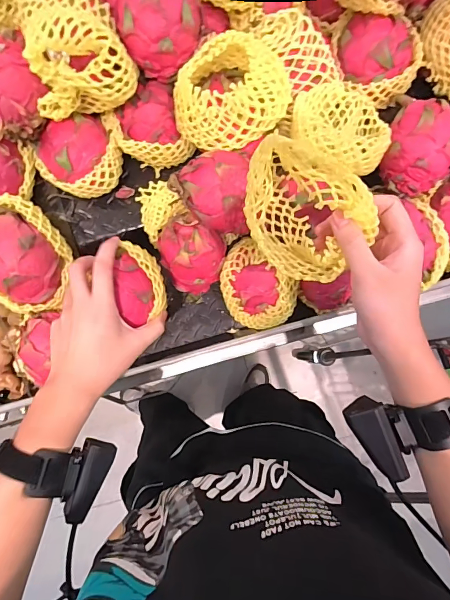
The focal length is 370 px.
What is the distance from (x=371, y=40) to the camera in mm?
422

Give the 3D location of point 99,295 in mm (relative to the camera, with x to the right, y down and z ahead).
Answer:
(-124, -5, 370)

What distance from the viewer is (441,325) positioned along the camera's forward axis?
1.427 m

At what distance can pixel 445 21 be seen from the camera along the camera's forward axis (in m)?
0.425

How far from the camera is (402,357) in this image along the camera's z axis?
306mm

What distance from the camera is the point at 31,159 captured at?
0.454m

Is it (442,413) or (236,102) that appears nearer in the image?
(442,413)

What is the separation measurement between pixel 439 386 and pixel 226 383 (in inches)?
45.28

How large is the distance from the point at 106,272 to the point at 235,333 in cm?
20.0

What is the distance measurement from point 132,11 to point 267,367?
3.840 ft

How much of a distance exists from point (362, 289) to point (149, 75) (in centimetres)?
33.2

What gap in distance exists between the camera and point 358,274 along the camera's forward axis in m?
0.302

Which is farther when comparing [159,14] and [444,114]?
[444,114]

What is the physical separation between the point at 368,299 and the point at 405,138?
228 millimetres

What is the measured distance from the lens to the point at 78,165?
0.434 meters

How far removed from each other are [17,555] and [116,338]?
0.187 meters

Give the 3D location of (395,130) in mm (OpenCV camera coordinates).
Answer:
(195, -193, 429)

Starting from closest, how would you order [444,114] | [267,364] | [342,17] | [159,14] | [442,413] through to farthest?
1. [442,413]
2. [159,14]
3. [444,114]
4. [342,17]
5. [267,364]

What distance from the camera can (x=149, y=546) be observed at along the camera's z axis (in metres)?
0.314

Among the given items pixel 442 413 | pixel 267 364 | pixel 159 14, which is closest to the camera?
pixel 442 413

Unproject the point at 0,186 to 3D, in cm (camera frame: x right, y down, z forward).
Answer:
(-25.8, -13.1, 43.2)

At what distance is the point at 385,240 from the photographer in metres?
0.322

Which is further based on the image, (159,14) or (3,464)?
(159,14)
